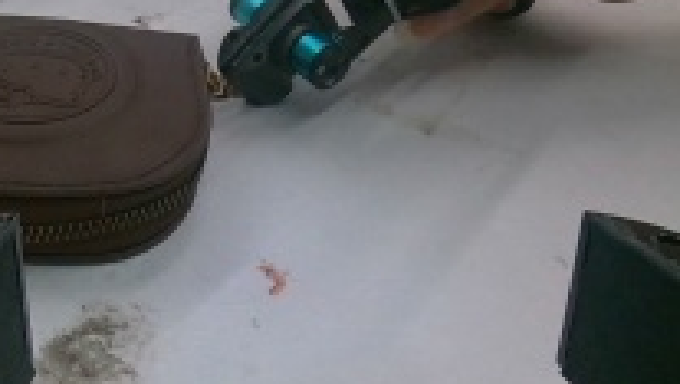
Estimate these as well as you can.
[request] Which one's nearer, the surface at (21, 211) or the surface at (356, 64)?
[reply] surface at (21, 211)
[request] From where the camera sits, does the surface at (326, 54) lie nearer than the surface at (77, 306)?
[reply] nope
[request] distance camera the surface at (136, 300)
Measure in centimeters. Number only.
[reply] 18.0
[request] What's the camera depth reading for the surface at (372, 365) in centimeters? Number only.
[reply] 18.1
